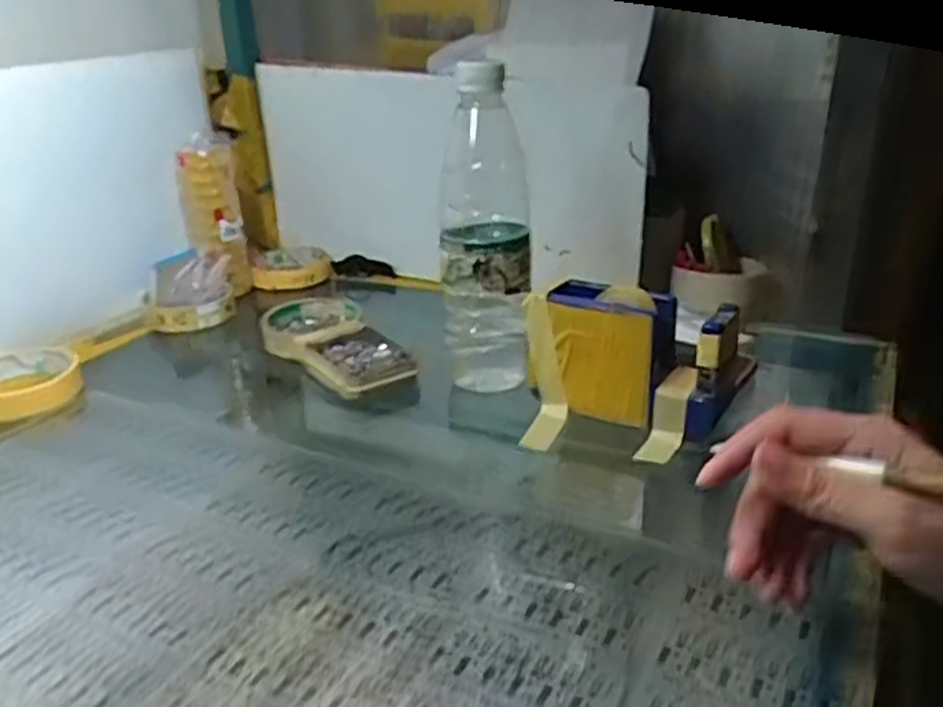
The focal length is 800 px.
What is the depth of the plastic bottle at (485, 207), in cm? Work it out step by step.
Endpoints: (485, 60), (485, 393)
True size ~ 23.3 cm
Size in pixels = 393 - 60 = 333 px
Distance = focal length * true size / size in pixels = 800 * 23.3 / 333 = 56.0 cm
